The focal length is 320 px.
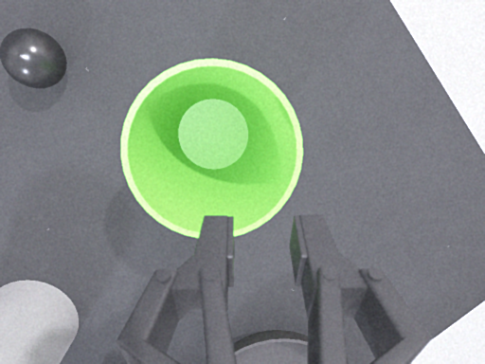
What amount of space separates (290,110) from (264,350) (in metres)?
0.260

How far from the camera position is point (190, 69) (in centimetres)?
15.3

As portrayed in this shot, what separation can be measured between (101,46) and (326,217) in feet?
0.777

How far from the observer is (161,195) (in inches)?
7.20

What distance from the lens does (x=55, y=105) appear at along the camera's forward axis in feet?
0.829

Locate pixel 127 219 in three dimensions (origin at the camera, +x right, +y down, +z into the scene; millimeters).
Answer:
(-101, 33, 280)

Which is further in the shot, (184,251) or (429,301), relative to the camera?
(429,301)

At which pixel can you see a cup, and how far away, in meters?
(211,146), 0.267 meters

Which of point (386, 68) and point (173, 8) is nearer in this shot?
point (173, 8)

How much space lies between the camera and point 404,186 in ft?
0.971

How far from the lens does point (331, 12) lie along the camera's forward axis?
255 millimetres

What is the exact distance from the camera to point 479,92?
105.2 centimetres

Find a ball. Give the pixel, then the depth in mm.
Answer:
[33,58], 209 mm

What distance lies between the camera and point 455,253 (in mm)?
318

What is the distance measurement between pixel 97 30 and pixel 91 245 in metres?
0.178

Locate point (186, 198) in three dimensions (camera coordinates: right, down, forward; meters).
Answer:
(-0.036, 0.010, 0.202)

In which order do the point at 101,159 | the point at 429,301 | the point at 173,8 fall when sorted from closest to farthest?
the point at 173,8 < the point at 101,159 < the point at 429,301

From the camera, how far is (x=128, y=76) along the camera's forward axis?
0.252 metres

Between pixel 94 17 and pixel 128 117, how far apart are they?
5.50 inches
